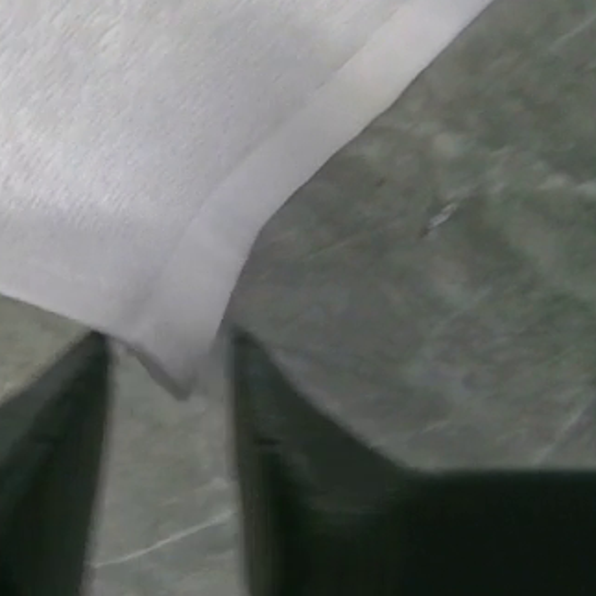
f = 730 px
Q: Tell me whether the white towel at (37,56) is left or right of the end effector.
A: left
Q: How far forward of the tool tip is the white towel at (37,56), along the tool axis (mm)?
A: 53
